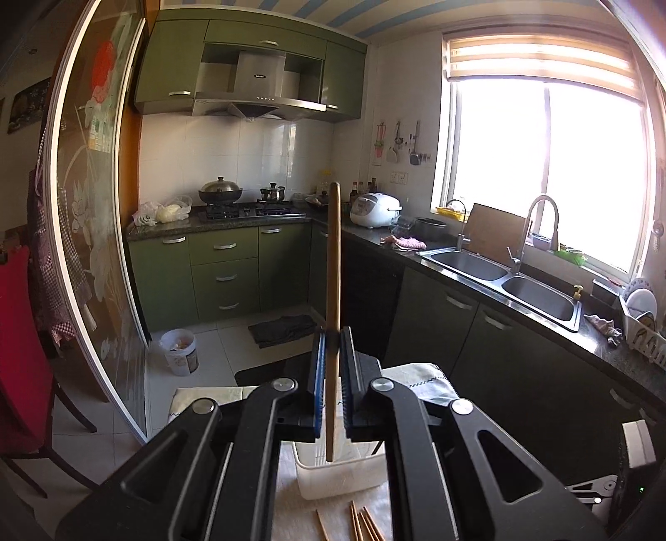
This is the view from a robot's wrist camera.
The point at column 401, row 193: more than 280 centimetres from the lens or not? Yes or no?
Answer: No.
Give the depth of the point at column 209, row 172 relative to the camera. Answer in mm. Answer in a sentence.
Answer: The point at column 209, row 172 lies at roughly 1771 millimetres from the camera.
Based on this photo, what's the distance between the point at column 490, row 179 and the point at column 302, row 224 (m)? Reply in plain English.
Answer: Straight-line distance, the point at column 490, row 179 to the point at column 302, row 224: 1.308 metres.
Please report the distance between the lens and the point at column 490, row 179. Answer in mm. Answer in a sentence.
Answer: Seen from the camera, the point at column 490, row 179 lies at a depth of 1286 millimetres.
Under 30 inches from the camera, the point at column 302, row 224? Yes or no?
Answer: No.
